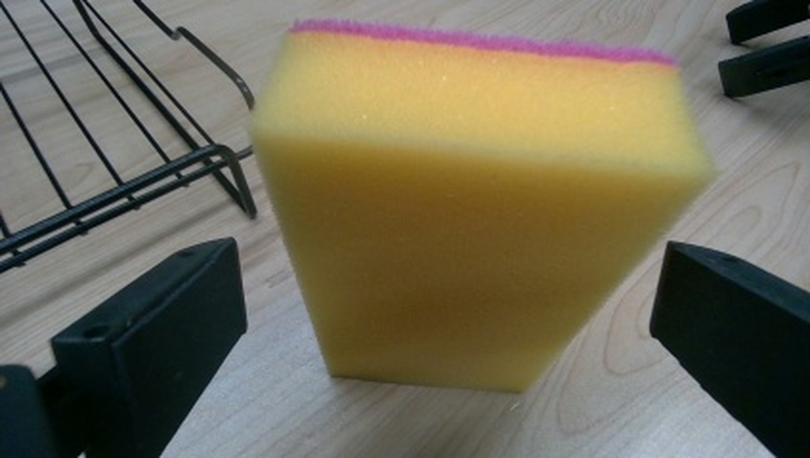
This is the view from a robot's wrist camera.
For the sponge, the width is 7 centimeters.
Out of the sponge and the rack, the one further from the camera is the rack.
